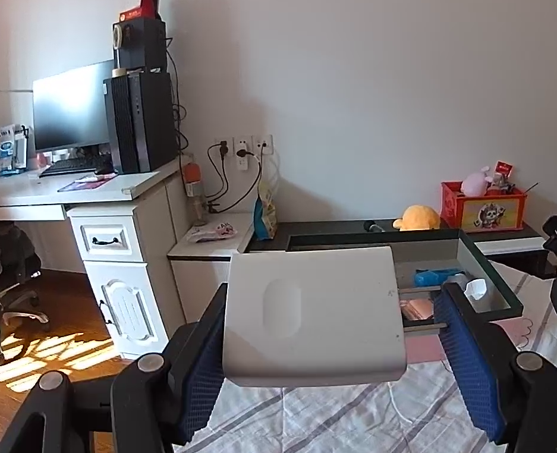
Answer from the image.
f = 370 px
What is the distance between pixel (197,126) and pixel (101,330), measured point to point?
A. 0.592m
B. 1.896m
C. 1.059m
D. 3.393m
C. 1.059m
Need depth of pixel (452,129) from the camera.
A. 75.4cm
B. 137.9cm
B. 137.9cm
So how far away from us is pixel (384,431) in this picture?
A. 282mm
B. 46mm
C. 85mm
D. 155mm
A. 282mm
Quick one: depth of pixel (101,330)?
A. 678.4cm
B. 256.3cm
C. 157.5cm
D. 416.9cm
C. 157.5cm
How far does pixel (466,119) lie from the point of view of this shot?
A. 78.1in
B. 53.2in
B. 53.2in
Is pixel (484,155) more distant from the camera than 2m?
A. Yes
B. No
B. No
